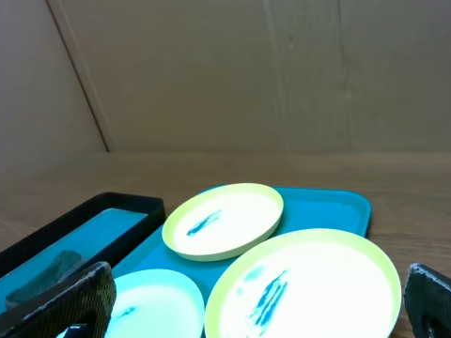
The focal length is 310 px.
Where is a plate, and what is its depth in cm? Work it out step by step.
Position in the image: (310, 285)
Edge pixels: (216, 283), (399, 283)
Size in the image = 399 - 216 = 183 px
Real size ~ 18.2 cm
Depth = focal length * real size / size in the image = 310 * 18.2 / 183 = 30.8 cm
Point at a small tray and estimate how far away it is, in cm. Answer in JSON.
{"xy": [318, 207], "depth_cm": 45.2}
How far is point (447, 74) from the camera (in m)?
0.487
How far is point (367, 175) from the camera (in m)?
0.522
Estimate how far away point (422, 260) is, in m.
0.326
